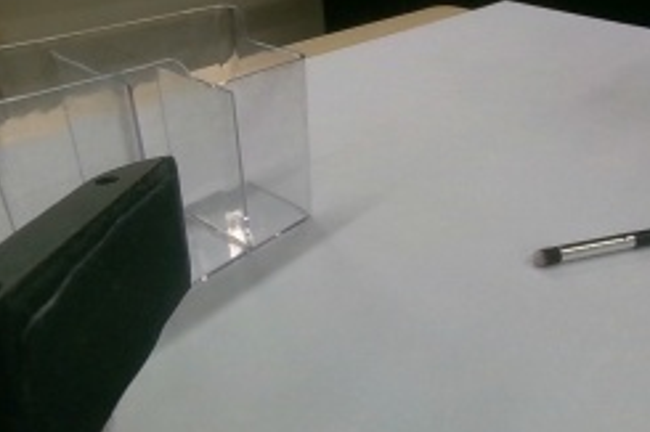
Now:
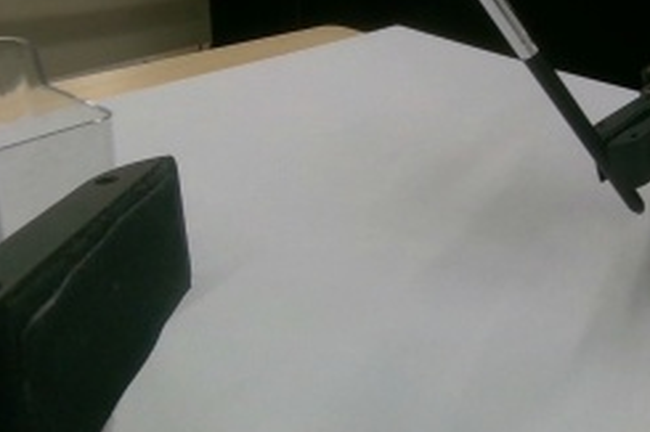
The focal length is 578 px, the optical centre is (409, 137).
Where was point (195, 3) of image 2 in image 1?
[306, 2]
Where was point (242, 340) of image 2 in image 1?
[405, 243]
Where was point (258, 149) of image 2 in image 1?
[395, 106]
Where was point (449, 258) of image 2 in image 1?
[573, 187]
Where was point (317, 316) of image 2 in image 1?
[463, 227]
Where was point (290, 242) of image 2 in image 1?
[433, 175]
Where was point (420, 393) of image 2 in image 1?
[557, 282]
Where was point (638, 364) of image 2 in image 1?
out of view
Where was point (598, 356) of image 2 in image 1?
out of view
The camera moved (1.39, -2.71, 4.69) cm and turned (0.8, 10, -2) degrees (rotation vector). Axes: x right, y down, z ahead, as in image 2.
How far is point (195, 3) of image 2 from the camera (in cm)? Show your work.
In image 1: (306, 2)
Lens distortion: small
With the camera's turn undone = (306, 2) rotated by (-0.8, -10, 2) degrees = (203, -1)
Shift in x = 203 − 195 = 8 px, too small to triangulate
Depth by eye ≈ 187.8 cm
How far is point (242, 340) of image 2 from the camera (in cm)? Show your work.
In image 1: (405, 243)
Lens distortion: small
With the camera's turn undone = (405, 243) rotated by (-0.8, -10, 2) degrees = (299, 251)
Shift in y = 251 − 340 = -89 px
Pixels from centre = 251 − 137 = 114 px
Depth = (focal length × move down − pixels from centre × move ahead) ÷ shift = (578 × (-2.71) − 114 × 4.69) ÷ (-89) = (-1566.38 − 534.66) ÷ (-89) = -2101.04 ÷ (-89) = 23.6 cm
